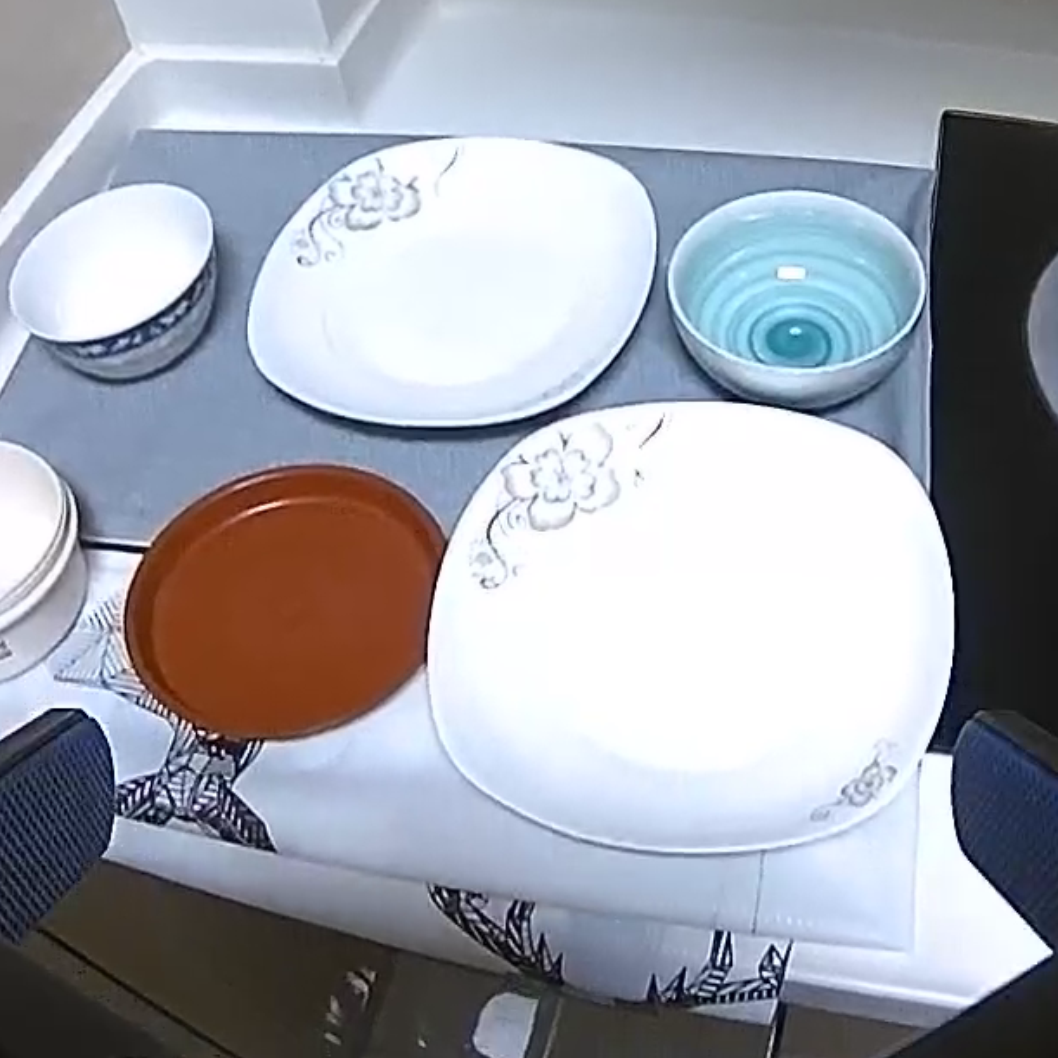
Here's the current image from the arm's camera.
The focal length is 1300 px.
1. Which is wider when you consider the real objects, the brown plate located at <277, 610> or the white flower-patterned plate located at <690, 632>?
The white flower-patterned plate
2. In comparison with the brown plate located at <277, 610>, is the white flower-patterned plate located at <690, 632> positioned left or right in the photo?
Right
